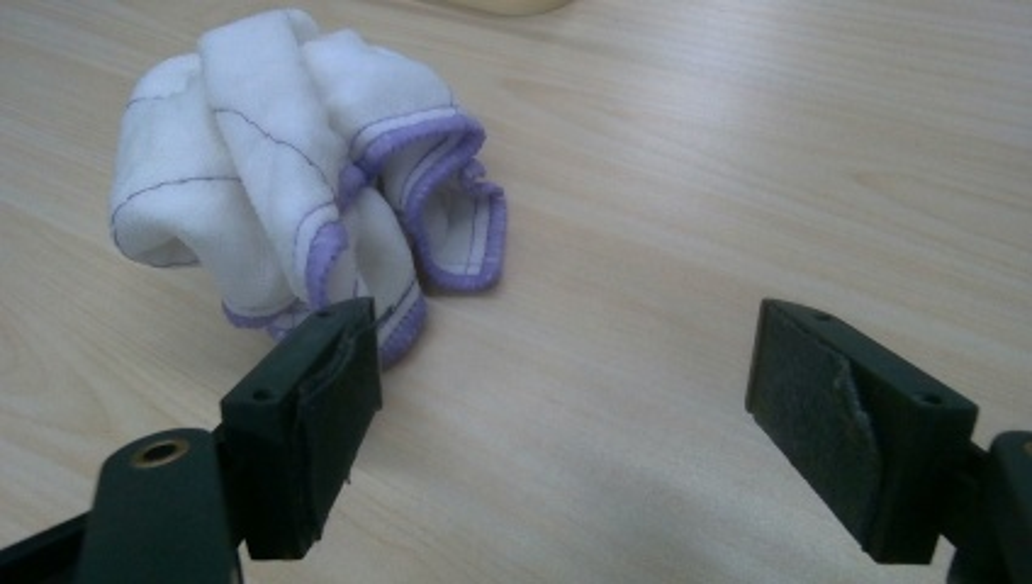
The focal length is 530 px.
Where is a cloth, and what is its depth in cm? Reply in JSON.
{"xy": [303, 193], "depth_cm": 12.3}
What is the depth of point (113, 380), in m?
0.17
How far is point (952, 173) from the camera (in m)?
0.19
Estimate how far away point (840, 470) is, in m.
0.07
